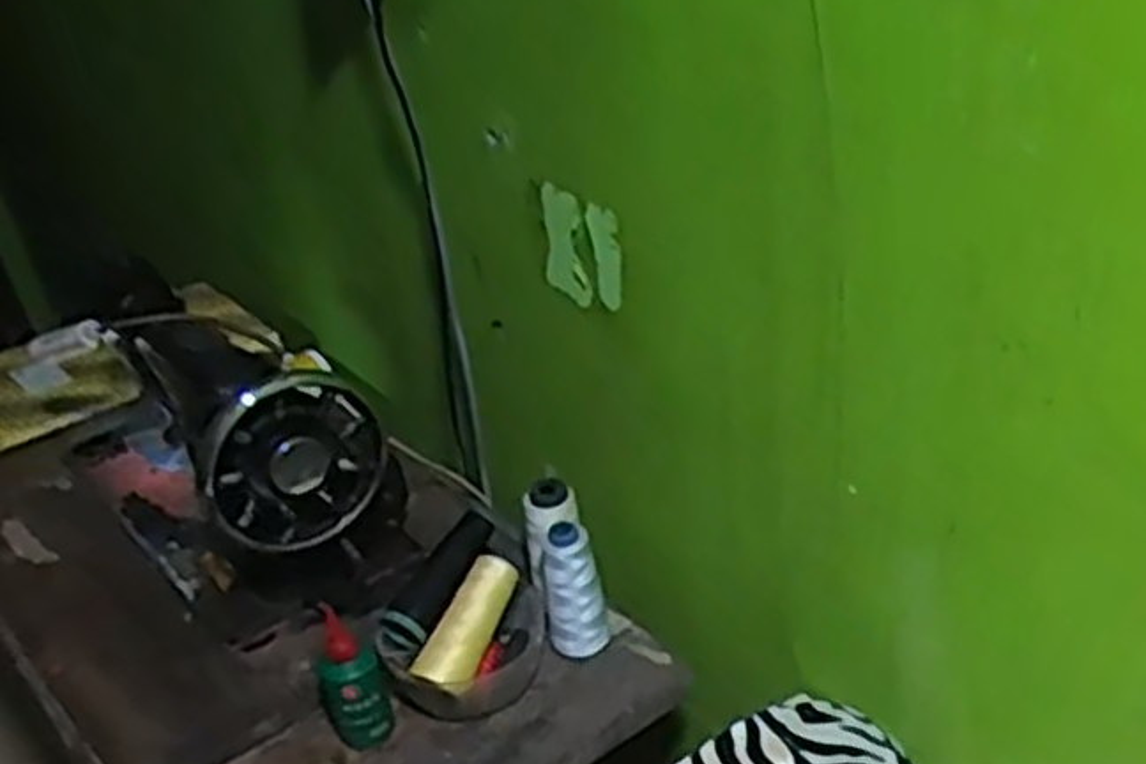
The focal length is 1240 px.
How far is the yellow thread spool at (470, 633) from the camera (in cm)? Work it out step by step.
Opposite edges: (509, 561), (433, 686)
True span ≈ 10.8 cm
Span in the image = √((509 − 433)² + (686 − 561)²) = 146 px
Distance = focal length × true span / span in the image = 1240 × 10.8 / 146 = 91.7 cm
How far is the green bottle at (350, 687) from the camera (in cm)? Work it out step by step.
Opposite edges: (323, 604), (370, 749)
True span ≈ 10.9 cm
Span in the image = √((370 − 323)² + (749 − 604)²) = 152 px
Distance = focal length × true span / span in the image = 1240 × 10.9 / 152 = 88.9 cm
